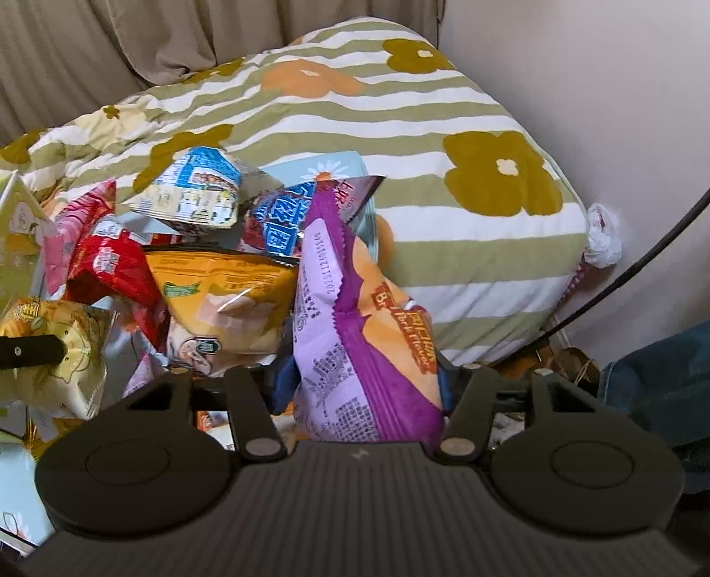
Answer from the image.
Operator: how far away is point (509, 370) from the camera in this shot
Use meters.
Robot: 0.851 m
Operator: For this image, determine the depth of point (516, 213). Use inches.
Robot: 20.0 in
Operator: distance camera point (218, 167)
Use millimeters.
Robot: 238 mm
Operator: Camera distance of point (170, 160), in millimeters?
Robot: 643 mm
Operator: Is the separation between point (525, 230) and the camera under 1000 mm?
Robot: Yes
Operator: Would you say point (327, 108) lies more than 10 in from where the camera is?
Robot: Yes
